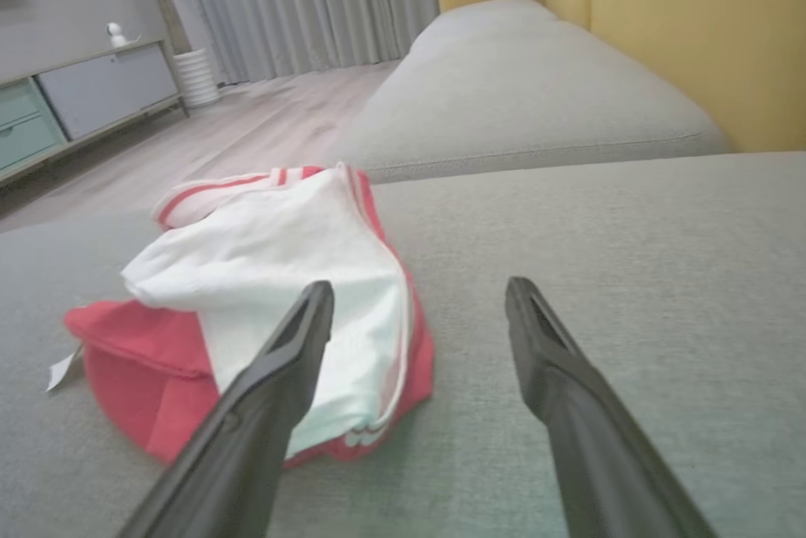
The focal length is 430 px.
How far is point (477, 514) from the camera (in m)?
0.15
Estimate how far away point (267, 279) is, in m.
0.18
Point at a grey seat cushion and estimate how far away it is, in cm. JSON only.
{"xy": [511, 94], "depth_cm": 63.6}
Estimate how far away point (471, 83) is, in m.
0.71
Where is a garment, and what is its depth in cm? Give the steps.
Position in the image: (271, 231)
Opposite edges: (94, 391), (402, 268)
Span in pixels = √((402 − 94)² + (391 − 268)²) = 332 px
Real span ≈ 14.9 cm
Distance = focal length × real span ÷ span in pixels = 430 × 14.9 ÷ 332 = 19.3 cm
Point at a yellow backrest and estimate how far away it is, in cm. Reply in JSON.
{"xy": [790, 9], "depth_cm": 44.2}
